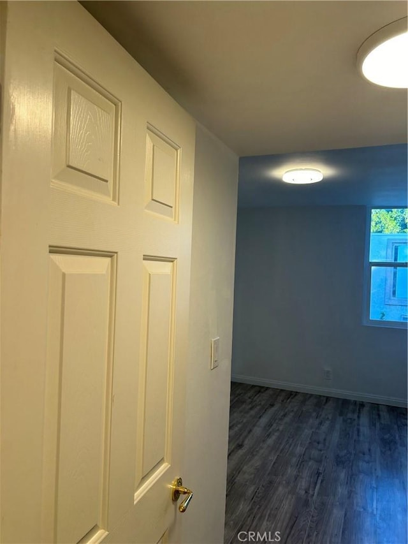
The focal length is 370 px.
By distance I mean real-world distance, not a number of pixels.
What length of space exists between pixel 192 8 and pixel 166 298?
2.19 feet

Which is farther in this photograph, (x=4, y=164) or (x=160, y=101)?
(x=160, y=101)

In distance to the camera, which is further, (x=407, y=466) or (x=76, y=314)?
(x=407, y=466)

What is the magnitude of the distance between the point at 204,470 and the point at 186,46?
5.06ft

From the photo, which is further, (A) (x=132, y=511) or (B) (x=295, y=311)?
(B) (x=295, y=311)

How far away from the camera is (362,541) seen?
88.4 inches

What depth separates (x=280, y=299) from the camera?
507 cm

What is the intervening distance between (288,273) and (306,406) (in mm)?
1712

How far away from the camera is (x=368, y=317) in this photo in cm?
470

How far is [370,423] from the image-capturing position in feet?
13.1

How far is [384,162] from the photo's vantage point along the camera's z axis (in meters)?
2.84

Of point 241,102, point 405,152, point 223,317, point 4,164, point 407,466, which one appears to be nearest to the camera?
point 4,164

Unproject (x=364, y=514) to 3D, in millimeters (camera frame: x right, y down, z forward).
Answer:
(1087, 1642, 2498)

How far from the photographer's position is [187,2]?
28.7 inches

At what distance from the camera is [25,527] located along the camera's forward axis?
578 mm

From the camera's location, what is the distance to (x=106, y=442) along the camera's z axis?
78 cm

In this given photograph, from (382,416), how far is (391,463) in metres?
1.11

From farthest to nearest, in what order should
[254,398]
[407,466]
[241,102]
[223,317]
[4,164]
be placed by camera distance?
[254,398] > [407,466] > [223,317] > [241,102] > [4,164]

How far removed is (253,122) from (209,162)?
0.77 ft

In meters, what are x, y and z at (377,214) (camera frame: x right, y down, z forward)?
(2.22, -0.73, 4.72)

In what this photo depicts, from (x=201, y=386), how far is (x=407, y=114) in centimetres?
121

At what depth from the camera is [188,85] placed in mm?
1085

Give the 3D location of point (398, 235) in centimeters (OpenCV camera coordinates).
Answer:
(244, -46, 463)
